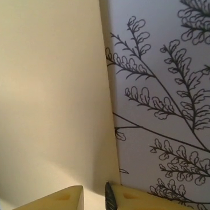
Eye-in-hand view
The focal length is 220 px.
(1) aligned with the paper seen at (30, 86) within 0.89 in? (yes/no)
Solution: no
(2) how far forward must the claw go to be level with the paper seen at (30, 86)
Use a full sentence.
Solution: The forward distance from the fingertips along the tool axis to the paper seen at (30, 86) is 2.1 cm.
